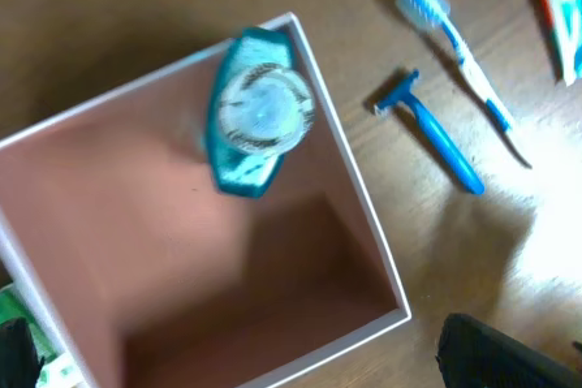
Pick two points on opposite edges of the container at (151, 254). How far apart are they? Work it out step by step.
Physical span ≈ 20.0 cm
Edges: (32, 312), (357, 165)
Span in the image = √((357 − 32)² + (312 − 165)²) = 357 px
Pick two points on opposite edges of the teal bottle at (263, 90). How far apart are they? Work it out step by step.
Physical span ≈ 7.4 cm
Edges: (246, 197), (274, 30)
Span in the image = √((274 − 246)² + (197 − 30)²) = 169 px
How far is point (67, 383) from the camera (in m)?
0.31
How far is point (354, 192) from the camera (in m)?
0.26
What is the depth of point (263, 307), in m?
0.34
